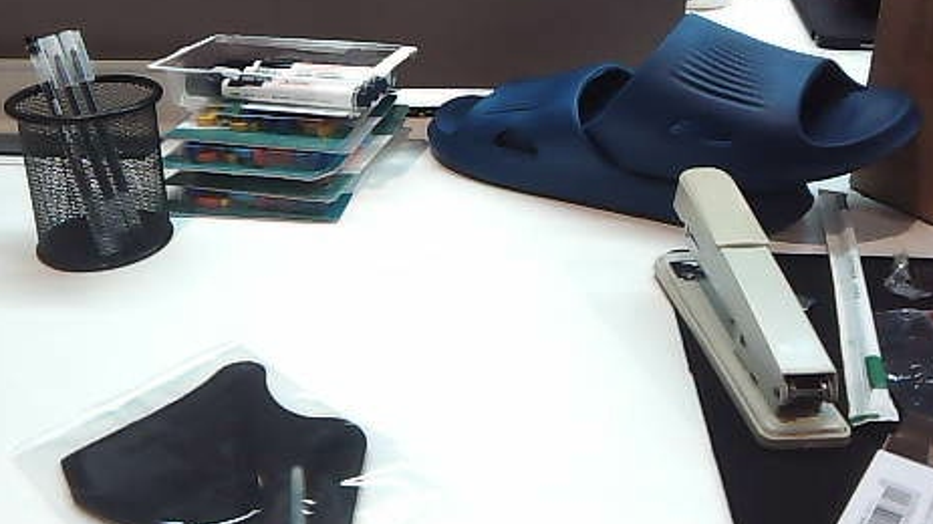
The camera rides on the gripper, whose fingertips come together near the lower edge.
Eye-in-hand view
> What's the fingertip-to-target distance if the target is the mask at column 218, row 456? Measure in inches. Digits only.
12
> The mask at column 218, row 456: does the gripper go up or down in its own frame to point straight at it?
down
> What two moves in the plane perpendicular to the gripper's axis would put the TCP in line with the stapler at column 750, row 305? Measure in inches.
right: 6, then down: 7
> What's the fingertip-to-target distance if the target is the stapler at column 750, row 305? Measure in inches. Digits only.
14
